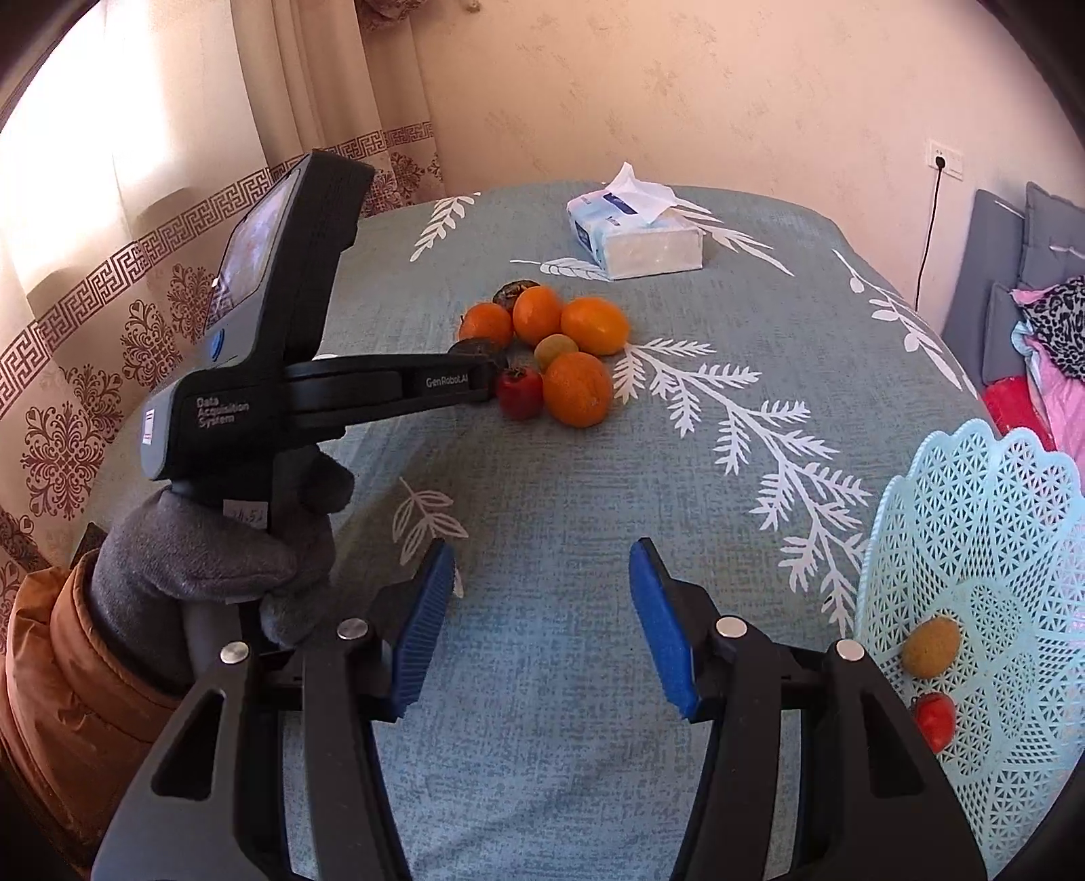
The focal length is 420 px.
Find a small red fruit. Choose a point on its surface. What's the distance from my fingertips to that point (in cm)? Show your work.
Where the fingertips would meet: at (541, 559), depth ≈ 12.9 cm
Small red fruit: at (521, 383), depth ≈ 22.8 cm
Forward = object depth − fingertip depth = 22.8 − 12.9 = 9.9 cm
Right of the fingertips ≈ -1.0 cm
Down from the fingertips ≈ -7.0 cm
Straight-line distance = √(forward² + right² + down²) = √(9.9² + (-1.0)² + (-7.0)²) = 12.2 cm
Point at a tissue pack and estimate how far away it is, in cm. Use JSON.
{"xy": [627, 246], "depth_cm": 31.2}
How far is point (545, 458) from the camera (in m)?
0.217
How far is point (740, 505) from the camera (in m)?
0.180
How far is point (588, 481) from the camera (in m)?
0.203
